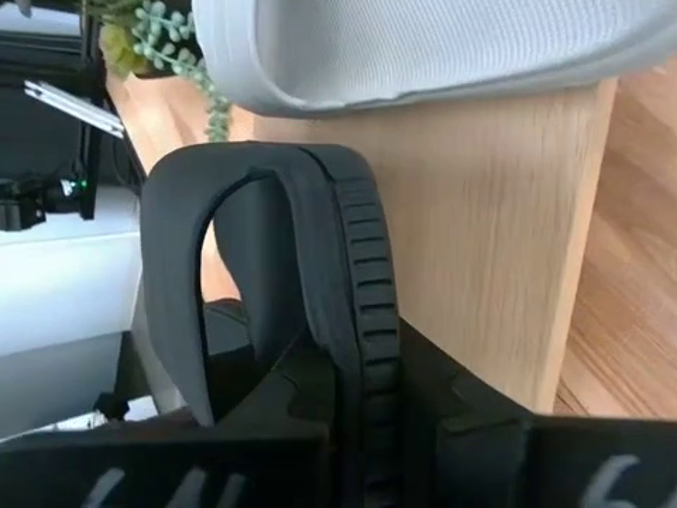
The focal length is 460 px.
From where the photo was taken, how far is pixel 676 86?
159mm

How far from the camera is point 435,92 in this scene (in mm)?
146

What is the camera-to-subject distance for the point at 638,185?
171mm

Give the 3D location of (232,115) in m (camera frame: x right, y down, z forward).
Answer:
(-0.091, -0.118, 0.386)

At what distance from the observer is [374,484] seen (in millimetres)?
78

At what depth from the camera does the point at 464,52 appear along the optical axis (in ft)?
0.444

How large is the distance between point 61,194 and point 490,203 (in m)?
0.883

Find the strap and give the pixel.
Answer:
(177,242)

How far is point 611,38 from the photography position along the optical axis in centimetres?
9.8

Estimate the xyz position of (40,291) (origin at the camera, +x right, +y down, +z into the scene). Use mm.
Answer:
(-2134, 267, 3137)

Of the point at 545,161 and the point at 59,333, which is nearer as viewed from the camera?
the point at 545,161

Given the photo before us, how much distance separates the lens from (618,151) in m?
0.174

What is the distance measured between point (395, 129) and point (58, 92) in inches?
26.14

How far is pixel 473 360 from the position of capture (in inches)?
7.01

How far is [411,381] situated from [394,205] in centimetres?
13.4

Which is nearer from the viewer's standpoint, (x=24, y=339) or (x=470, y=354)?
(x=470, y=354)

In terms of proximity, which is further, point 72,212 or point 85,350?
point 85,350

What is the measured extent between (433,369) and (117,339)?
4307 millimetres
